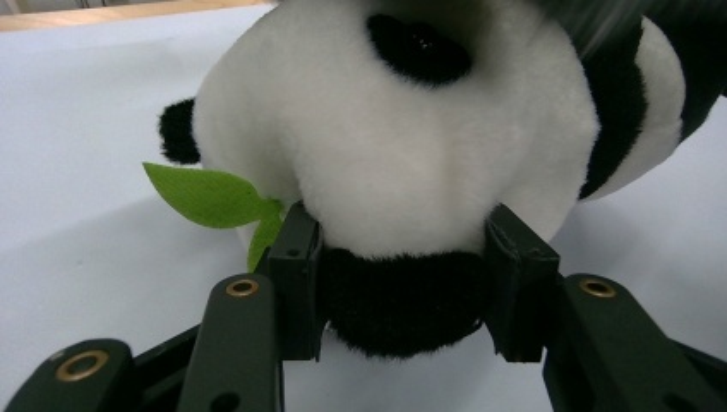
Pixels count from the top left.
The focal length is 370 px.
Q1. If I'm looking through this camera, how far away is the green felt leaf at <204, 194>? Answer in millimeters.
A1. Roughly 102 millimeters.

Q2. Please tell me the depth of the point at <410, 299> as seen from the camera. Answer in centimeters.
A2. Roughly 8 centimeters from the viewpoint.

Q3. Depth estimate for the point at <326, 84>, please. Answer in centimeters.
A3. It's about 10 centimeters away.

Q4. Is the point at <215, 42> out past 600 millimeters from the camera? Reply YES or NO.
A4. NO

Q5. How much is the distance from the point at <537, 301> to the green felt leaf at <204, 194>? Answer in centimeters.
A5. Roughly 9 centimeters in a straight line.

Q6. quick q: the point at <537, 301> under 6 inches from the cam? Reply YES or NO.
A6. YES

